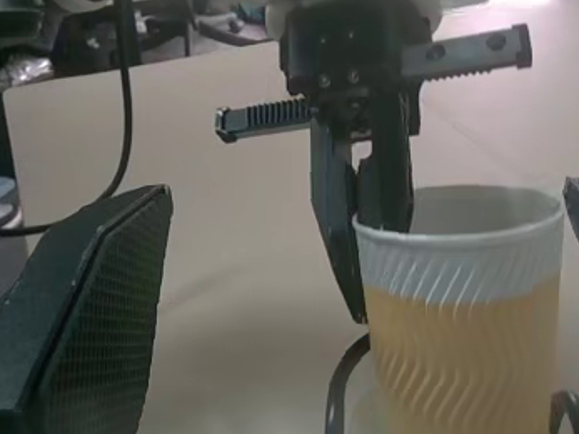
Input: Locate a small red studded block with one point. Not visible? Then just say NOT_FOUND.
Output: NOT_FOUND
Input: Checking: how far is point column 281, row 10 from my camera right now?
Output: Approximately 22.6cm
Input: Locate the cups with one point. Not visible? Then just say NOT_FOUND.
Output: column 464, row 328
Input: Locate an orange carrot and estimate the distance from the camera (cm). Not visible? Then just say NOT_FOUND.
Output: NOT_FOUND
